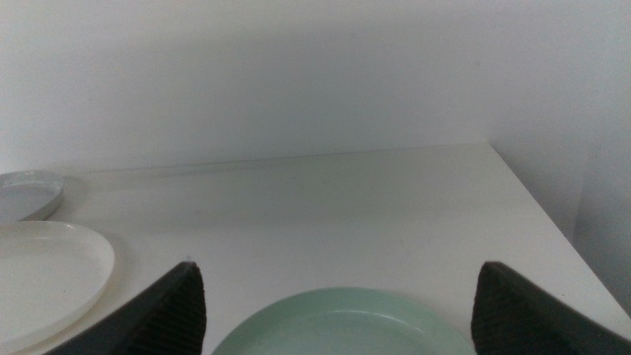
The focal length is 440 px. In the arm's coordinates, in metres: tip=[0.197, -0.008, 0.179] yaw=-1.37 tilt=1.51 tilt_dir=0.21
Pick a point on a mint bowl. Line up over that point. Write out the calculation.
Mint bowl: at (339, 320)
Where the gripper would land: below the image
Error right in the image ≈ -0.004 m
Error up in the image ≈ 0.182 m
Image right, in the arm's axes = (cos(yaw), sin(yaw)) = (cos(-1.37), sin(-1.37)) = (0.199, -0.980)
Image up, in the arm's axes = (-sin(yaw), cos(yaw)) = (0.980, 0.199)
Move = error right · image right + error up · image up = -0.004 · (0.199, -0.980) + 0.182 · (0.980, 0.199) = (0.178, 0.040) m
New position = tip + move = (0.197, -0.008) + (0.178, 0.040) = (0.375, 0.032) m
Length of the move = √(0.178² + 0.040²) = 0.182 m
Already lined up (within 0.02 m)? 0.182 ≥ 0.02, so no
